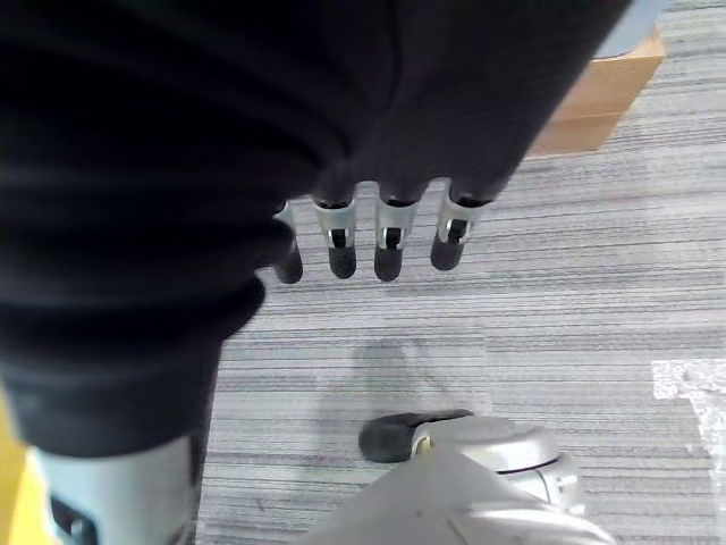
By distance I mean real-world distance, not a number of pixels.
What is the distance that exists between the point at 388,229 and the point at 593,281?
54.8 centimetres

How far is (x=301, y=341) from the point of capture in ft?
1.969

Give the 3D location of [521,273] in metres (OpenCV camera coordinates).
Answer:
(0.288, -0.029, 0.596)

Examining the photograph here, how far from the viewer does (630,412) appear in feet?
1.708

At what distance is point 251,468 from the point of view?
56.9cm

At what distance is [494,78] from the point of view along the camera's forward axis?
0.198 ft

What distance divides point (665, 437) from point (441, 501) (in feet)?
1.807

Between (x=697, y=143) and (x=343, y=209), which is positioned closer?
(x=343, y=209)

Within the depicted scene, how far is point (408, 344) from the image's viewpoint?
1.910 ft

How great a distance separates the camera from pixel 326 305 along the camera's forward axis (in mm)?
611

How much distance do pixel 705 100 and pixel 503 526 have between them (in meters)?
0.861

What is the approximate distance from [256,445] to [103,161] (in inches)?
23.79

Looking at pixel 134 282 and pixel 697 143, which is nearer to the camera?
pixel 134 282

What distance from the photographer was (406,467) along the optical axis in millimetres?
205

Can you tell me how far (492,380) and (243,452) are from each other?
0.408m

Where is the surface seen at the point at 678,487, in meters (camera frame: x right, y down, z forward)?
(0.453, 0.268, 0.486)

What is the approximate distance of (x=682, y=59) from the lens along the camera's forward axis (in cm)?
64.3

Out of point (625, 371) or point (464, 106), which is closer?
point (464, 106)

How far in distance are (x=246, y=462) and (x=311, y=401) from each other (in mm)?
140

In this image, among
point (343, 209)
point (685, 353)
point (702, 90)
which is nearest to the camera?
point (343, 209)

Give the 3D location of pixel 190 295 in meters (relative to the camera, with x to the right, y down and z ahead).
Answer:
(-0.023, 0.001, 0.054)

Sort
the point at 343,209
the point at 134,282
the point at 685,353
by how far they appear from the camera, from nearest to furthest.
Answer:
the point at 134,282, the point at 343,209, the point at 685,353

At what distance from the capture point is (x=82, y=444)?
0.053 metres
